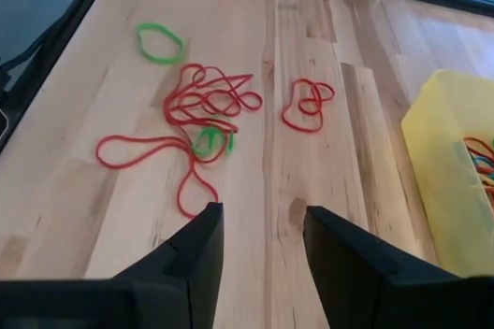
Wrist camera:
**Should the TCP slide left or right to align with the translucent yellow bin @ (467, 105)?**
For the translucent yellow bin @ (467, 105), it's right.

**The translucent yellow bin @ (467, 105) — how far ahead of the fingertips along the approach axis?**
Approximately 24.0 cm.

